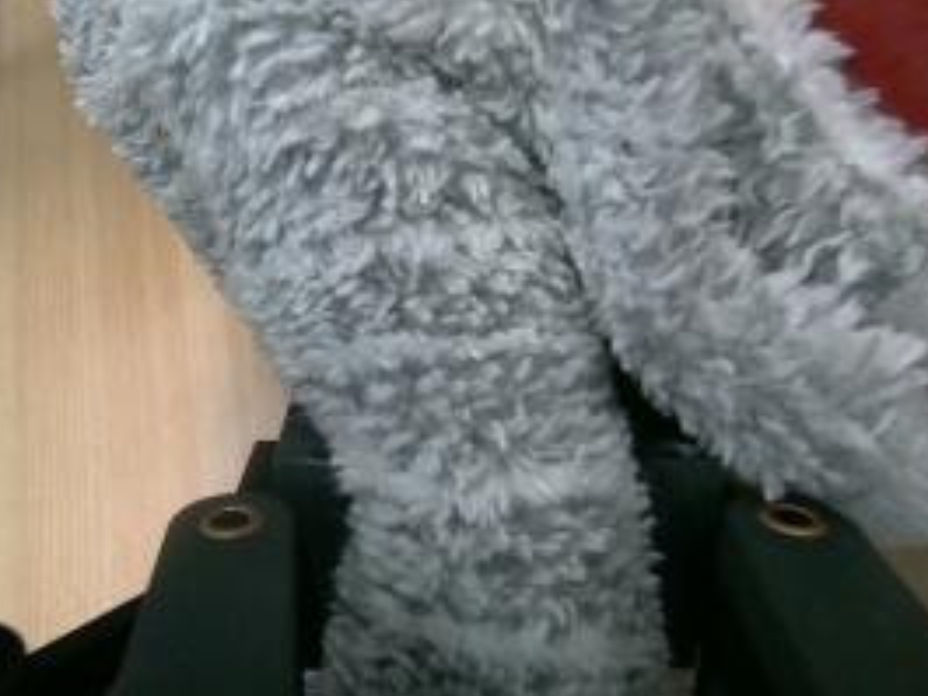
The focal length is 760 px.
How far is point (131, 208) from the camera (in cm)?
22.1
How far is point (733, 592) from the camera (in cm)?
6.9
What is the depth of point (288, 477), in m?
0.079
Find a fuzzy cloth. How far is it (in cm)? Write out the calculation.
Pixel: (516, 162)
Opposite edges: (292, 389), (919, 145)
Size in the image = sqrt((919 - 292)^2 + (389 - 145)^2) = 673 px
Physical size ≈ 6.9 cm
Depth = focal length * physical size / size in the image = 760 * 6.9 / 673 = 7.8 cm
